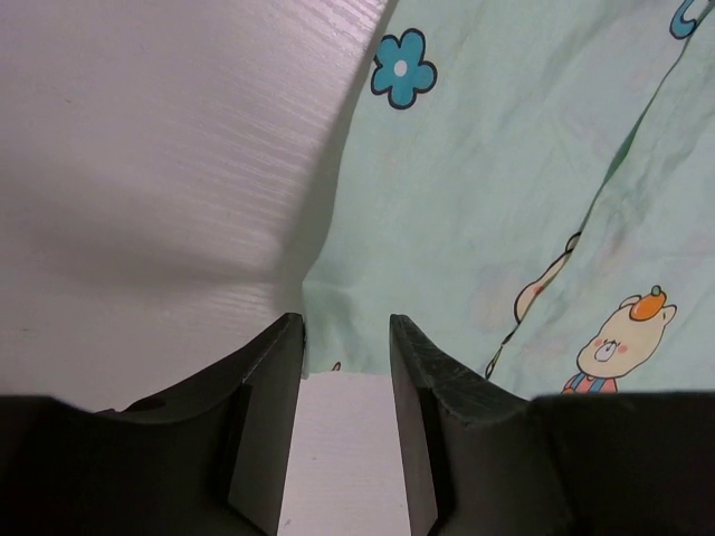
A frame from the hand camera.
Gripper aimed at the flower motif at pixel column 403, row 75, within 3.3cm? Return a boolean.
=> false
